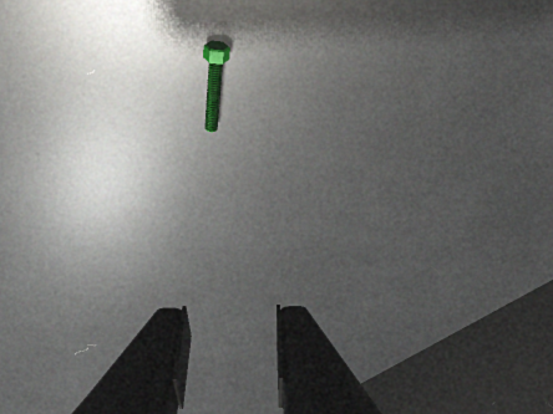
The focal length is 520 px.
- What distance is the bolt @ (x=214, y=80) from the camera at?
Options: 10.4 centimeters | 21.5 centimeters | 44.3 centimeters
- 21.5 centimeters
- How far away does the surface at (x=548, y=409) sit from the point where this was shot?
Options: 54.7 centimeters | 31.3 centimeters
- 54.7 centimeters
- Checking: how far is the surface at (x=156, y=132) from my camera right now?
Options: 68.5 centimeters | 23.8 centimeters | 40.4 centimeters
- 23.8 centimeters
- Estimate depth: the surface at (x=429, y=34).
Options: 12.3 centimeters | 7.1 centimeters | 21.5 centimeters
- 21.5 centimeters
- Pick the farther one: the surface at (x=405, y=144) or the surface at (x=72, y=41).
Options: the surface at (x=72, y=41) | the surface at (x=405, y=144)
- the surface at (x=405, y=144)
